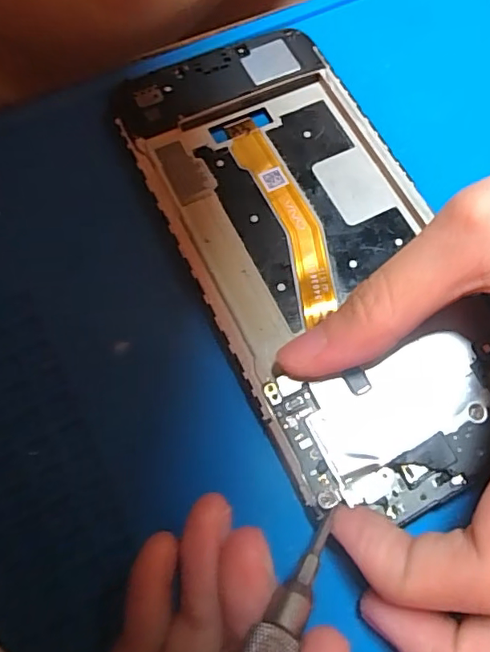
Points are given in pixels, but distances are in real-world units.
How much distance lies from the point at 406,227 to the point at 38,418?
0.363 ft

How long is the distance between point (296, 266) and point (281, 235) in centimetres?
1.1

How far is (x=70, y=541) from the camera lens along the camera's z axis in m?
0.13

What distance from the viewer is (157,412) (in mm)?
142

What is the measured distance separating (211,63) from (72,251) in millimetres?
73

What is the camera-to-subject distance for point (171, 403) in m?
0.14

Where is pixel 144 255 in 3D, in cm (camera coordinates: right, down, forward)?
(-2.7, -2.0, 15.5)

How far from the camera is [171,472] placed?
13.7 centimetres

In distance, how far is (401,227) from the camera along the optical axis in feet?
0.49

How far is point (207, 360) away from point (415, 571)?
71 mm

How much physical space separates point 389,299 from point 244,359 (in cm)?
4.1

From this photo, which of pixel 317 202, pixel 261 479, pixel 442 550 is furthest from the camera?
pixel 317 202

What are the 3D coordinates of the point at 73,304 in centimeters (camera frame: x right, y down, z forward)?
(-4.5, -0.6, 15.2)

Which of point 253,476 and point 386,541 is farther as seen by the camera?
point 253,476

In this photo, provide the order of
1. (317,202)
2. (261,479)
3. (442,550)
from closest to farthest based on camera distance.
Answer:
(442,550) → (261,479) → (317,202)

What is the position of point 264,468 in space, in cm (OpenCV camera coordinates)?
(0.6, 3.5, 13.4)

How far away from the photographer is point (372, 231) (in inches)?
5.85

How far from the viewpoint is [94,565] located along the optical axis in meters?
0.13

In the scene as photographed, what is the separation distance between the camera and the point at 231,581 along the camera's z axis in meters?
0.11

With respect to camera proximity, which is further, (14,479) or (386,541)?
(14,479)

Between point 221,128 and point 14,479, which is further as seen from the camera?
point 221,128

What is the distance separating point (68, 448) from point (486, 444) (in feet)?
0.34

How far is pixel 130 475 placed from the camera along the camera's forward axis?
13.8cm
